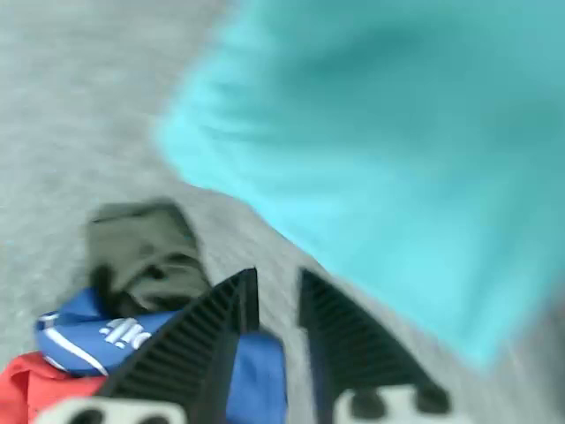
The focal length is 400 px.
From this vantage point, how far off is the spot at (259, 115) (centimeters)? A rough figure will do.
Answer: around 23 cm
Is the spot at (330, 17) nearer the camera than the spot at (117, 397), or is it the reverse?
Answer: the spot at (117, 397)
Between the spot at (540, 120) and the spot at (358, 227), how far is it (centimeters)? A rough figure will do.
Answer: around 10 cm
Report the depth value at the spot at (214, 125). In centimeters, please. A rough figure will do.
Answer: around 23 cm
